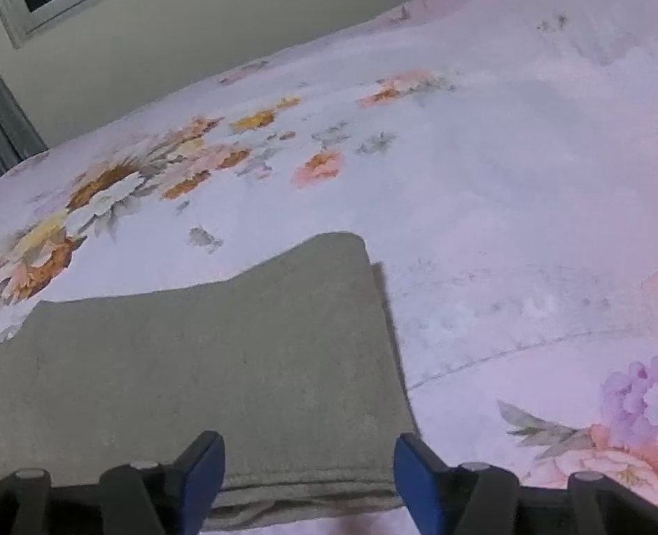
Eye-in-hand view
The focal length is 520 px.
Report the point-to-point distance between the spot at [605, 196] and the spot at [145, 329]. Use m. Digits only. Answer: 0.345
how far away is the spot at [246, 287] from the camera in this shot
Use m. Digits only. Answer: 0.353
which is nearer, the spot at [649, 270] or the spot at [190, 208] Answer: spot at [649, 270]
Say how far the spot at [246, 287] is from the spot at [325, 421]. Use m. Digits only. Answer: 0.131
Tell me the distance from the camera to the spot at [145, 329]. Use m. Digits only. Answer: 0.356
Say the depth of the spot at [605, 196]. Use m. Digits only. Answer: 0.340
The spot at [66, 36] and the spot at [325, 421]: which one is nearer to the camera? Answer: spot at [325, 421]
